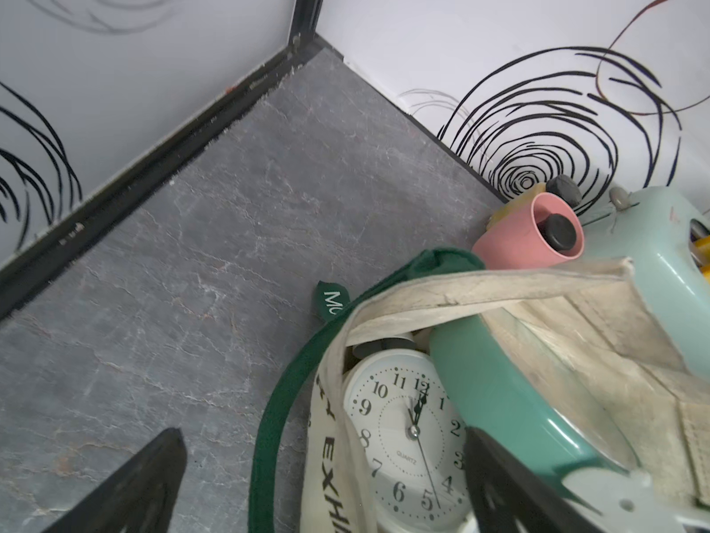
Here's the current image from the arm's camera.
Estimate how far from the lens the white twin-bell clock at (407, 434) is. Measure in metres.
0.193 metres
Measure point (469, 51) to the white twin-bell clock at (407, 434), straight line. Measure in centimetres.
47.6 centimetres
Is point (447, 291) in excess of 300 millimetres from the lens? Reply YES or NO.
NO
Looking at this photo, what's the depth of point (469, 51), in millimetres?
444 millimetres
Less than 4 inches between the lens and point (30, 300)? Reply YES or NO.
NO
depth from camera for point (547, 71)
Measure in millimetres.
426 millimetres
